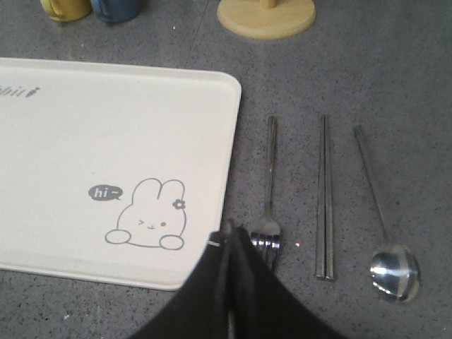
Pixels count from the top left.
Question: in gripper frame, up/down to the spoon @ column 394, row 268? (in millimeters) A rough figure will do. Don't use digits.
Answer: Down: one hundred five millimetres

Question: Along the approach direction, how far is the silver fork @ column 265, row 229 past the fingertips? (in millimeters) A rough figure will do. Don't use digits.
Answer: One hundred sixty-two millimetres

Question: My fingers vs the spoon @ column 394, row 268: how far apart, left to right? (in millimeters) A rough figure will do. Don't use digits.
Answer: Right: one hundred thirty millimetres

Question: distance left right from fingers to the silver fork @ column 265, row 229? (in millimeters) A rough figure will do. Don't use digits.
Answer: Right: thirty-two millimetres

Question: Depth estimate for the white plate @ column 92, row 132, please. (in millimeters) A rough figure will do. Don't use digits.
Answer: Three hundred seventy-four millimetres

